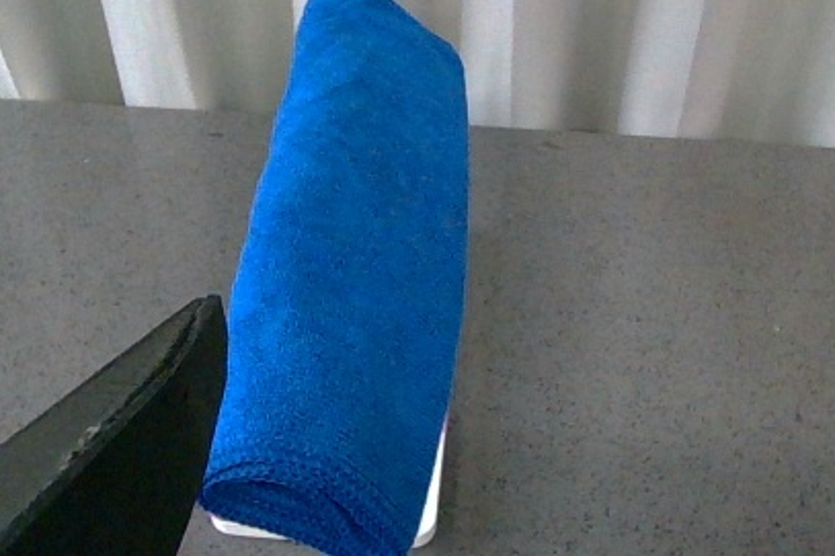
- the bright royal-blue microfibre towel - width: 8.9 cm
